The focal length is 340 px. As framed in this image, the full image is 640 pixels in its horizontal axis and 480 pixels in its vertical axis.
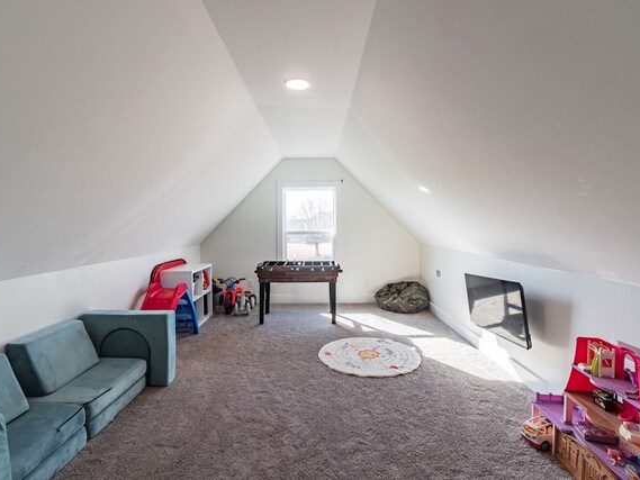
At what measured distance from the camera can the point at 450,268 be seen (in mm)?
4614

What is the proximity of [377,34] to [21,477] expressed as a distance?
2.88 metres

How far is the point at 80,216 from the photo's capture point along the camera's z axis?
7.48 ft

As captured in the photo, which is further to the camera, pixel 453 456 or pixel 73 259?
pixel 73 259

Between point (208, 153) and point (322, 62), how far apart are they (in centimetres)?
147

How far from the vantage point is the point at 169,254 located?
4.64 meters

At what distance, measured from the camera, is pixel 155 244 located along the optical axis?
3.97 m

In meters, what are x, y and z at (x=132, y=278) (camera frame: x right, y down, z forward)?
(-2.12, 0.43, 3.72)

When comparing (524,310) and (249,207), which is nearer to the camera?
(524,310)

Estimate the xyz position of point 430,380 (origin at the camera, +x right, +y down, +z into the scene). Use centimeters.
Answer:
(97, 124, 302)

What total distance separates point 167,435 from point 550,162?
107 inches

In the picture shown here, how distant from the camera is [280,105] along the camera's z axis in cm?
319

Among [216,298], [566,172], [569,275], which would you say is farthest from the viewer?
[216,298]

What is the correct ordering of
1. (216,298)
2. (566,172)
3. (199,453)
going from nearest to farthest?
(566,172) < (199,453) < (216,298)

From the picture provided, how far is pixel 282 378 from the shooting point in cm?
304

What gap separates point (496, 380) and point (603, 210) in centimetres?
200

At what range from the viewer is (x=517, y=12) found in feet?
3.71

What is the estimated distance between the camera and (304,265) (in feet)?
15.8

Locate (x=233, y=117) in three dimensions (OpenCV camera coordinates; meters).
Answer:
(-0.79, -1.11, 3.04)

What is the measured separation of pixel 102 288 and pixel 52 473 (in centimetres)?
177

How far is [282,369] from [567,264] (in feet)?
8.08

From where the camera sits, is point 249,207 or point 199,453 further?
point 249,207

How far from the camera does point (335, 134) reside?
168 inches
